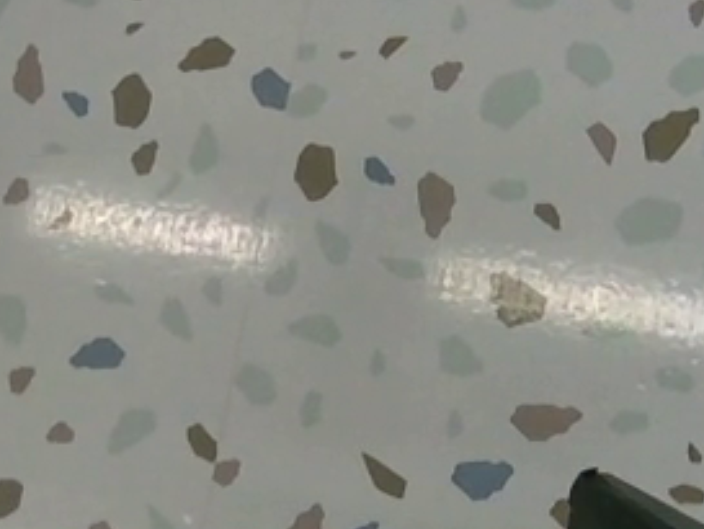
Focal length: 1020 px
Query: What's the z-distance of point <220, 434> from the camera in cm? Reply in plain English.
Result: Looking through the camera, point <220, 434> is about 33.3 cm away.
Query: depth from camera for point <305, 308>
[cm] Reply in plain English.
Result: Point <305, 308> appears at a camera distance of 33.5 cm.
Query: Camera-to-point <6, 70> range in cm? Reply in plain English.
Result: Along the camera's viewing axis, point <6, 70> is 36.6 cm out.
